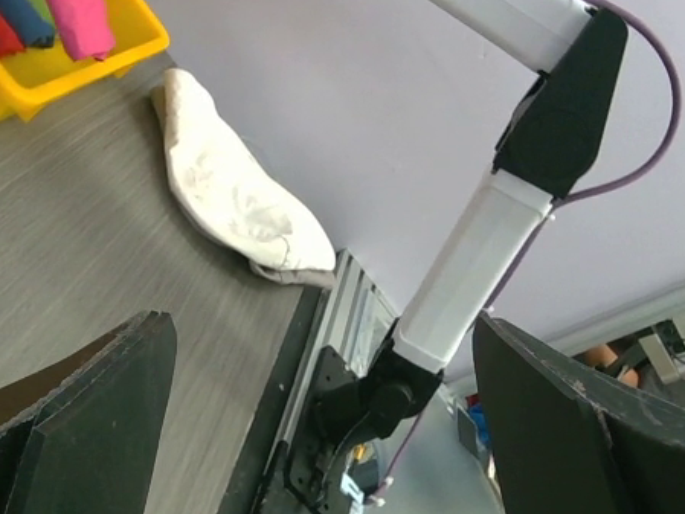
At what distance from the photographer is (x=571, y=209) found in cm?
80.3

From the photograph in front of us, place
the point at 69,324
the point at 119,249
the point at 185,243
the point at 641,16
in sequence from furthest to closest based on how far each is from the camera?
the point at 641,16, the point at 185,243, the point at 119,249, the point at 69,324

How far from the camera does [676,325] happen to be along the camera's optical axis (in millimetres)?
1021

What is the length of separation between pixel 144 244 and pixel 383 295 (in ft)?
1.501

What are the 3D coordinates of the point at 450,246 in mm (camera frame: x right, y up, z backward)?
(90, 9, -502)

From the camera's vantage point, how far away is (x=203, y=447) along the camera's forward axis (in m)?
0.485

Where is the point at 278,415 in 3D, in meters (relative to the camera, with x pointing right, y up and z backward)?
(-0.063, -0.155, -0.584)

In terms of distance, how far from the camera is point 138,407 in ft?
0.389

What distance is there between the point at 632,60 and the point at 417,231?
340 mm

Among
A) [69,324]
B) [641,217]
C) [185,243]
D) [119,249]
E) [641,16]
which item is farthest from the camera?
[641,217]

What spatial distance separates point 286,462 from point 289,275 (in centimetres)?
20.9

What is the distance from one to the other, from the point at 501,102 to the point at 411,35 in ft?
0.453

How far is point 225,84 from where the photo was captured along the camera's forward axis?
778 mm

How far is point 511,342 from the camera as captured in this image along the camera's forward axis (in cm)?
12.0

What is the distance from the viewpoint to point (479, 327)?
0.476ft

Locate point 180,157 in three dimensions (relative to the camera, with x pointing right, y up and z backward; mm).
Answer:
(-162, 99, -595)

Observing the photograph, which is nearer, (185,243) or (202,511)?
(202,511)

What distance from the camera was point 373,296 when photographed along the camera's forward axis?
2.910 feet

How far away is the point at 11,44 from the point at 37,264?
0.186 metres

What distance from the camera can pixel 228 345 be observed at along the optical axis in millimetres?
569

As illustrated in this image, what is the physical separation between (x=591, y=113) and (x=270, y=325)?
0.378 metres

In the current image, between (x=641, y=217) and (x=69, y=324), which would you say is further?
(x=641, y=217)

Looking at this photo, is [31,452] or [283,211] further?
[283,211]
